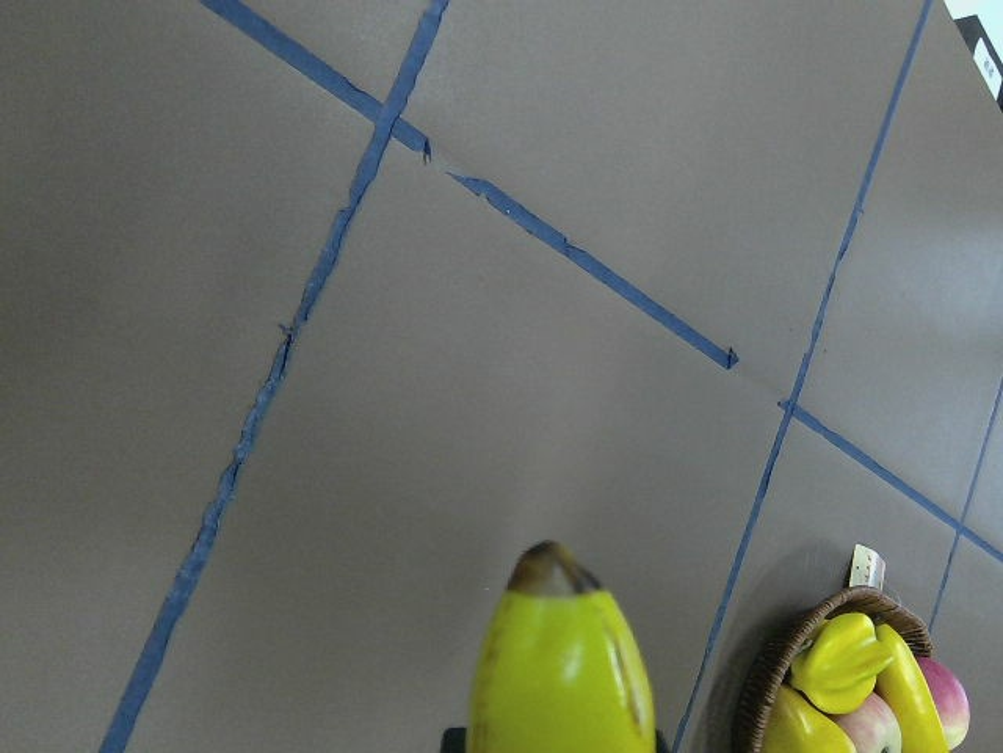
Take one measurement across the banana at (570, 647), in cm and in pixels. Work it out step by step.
Real span: about 3.0 cm
Edges: (483, 647), (637, 647)
Span in the image = 637 - 483 = 154 px
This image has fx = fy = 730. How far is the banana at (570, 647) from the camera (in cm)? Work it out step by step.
Distance = focal length * real span / span in the image = 730 * 3.0 / 154 = 14.2 cm
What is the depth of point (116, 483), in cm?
29.3
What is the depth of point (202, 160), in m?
0.297
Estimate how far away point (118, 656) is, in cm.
30.2
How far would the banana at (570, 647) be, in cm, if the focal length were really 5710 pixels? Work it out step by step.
Distance = focal length * real span / span in the image = 5710 * 3.0 / 154 = 111.2 cm
